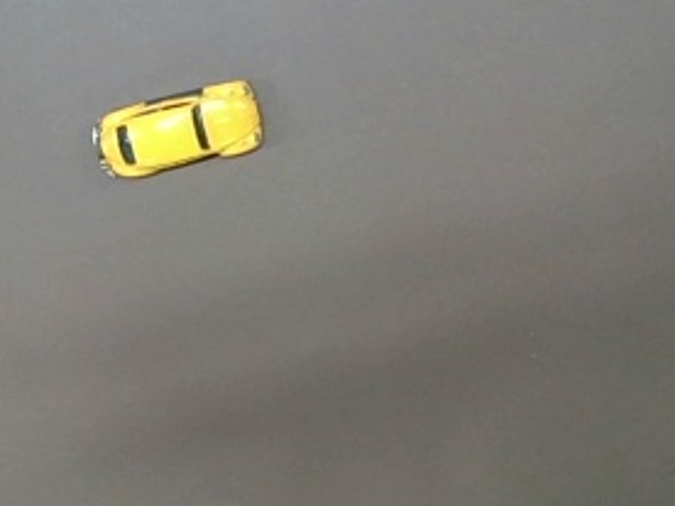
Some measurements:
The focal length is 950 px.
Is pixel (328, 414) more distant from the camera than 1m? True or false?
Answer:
False
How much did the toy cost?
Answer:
I can't tell its price from a photo.
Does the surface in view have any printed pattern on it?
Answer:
No, it looks plain, with only soft changes in shading.
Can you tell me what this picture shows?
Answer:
A small yellow toy car, seen from above, sits on a plain grey surface.
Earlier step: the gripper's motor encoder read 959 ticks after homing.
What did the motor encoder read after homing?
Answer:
It read 959 ticks.
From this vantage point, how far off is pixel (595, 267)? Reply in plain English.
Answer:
From the viewpoint of this photo, pixel (595, 267) is 0.673m away.
